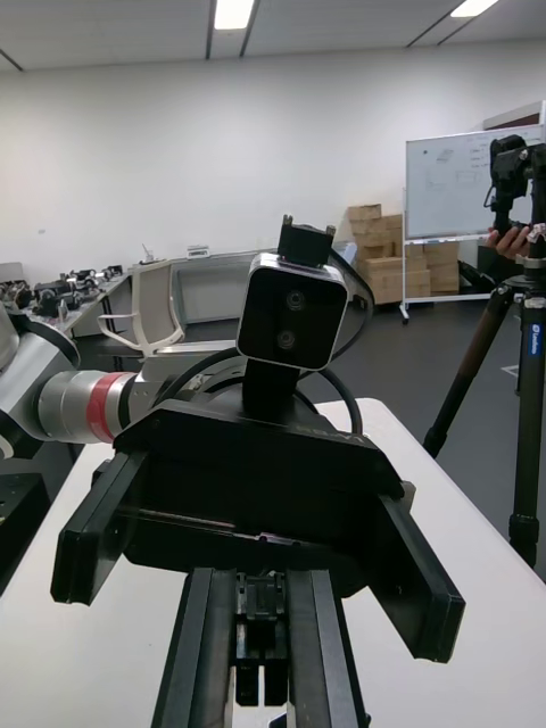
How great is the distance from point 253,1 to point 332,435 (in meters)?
4.41

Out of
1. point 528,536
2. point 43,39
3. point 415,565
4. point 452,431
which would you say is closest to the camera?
point 415,565

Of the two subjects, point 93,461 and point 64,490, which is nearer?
point 64,490

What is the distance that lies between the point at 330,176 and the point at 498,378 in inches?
116.25

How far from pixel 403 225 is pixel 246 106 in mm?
2053

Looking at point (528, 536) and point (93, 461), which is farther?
point (93, 461)

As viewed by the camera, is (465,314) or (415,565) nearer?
(415,565)

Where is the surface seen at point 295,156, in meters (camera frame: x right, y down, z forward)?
(0.307, -2.253, 4.800)

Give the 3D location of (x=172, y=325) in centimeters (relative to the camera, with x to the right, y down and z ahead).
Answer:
(-64.8, -27.1, 308.1)

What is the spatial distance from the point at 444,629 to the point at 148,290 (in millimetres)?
2864

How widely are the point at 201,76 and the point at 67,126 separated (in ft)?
4.78

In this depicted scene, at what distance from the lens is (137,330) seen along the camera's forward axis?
2.78 meters

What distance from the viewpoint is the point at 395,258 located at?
4681 millimetres

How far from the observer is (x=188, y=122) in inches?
181.31

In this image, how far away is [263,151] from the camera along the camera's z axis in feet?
15.60

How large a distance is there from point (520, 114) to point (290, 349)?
223.57 inches

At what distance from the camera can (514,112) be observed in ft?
15.14

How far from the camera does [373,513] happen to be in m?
0.18

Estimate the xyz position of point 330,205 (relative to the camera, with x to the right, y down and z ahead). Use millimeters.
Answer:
(709, -1781, 4966)

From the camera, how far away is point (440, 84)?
4.78 m

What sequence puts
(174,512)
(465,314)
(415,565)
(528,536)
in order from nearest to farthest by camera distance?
(415,565)
(174,512)
(528,536)
(465,314)

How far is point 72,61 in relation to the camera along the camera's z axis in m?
4.26

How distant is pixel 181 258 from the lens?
4.83 meters
